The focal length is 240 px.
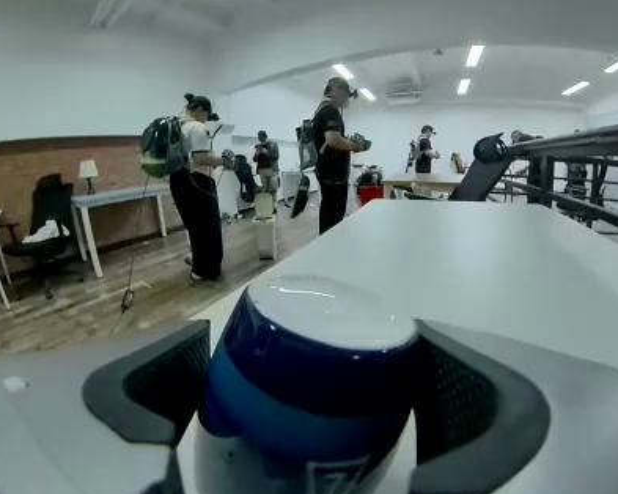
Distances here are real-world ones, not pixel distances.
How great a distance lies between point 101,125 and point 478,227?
11.498 feet

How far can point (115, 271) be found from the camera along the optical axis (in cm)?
203.4

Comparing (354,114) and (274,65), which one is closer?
(274,65)

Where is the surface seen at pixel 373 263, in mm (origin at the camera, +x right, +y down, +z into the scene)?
(94, 25, 344)

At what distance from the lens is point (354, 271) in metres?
0.32

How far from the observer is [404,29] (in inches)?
68.76

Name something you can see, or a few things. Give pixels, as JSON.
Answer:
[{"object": "cup", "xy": [305, 376]}]

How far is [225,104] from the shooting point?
11.198 feet

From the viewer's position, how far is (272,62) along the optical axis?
2.55 metres

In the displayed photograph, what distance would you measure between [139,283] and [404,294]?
227.8 centimetres

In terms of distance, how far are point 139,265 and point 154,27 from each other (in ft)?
10.37

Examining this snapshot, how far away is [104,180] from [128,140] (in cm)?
58.6

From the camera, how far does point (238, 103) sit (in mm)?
3617

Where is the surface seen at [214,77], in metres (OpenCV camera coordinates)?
(-1.552, -2.684, 3.085)

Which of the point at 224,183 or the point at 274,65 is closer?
the point at 274,65

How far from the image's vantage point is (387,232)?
476 mm

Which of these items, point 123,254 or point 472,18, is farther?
point 123,254

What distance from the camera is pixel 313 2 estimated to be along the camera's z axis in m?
1.98
